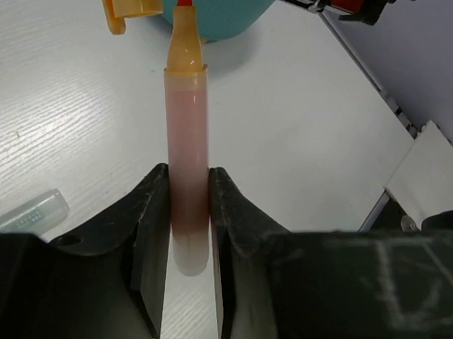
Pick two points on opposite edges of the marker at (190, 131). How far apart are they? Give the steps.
Actual span ≈ 1.4 cm
Edge pixels: (167, 132), (207, 131)
Span in pixels = √((207 - 167)² + (132 - 131)²) = 40 px
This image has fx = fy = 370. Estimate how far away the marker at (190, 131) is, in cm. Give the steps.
Depth = focal length × actual span / span in pixels = 370 × 1.4 / 40 = 12.9 cm
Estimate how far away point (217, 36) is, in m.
0.398
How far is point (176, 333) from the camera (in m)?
0.287
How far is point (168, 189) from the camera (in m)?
0.113
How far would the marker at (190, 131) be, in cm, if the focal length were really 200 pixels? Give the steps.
Depth = focal length × actual span / span in pixels = 200 × 1.4 / 40 = 7.0 cm
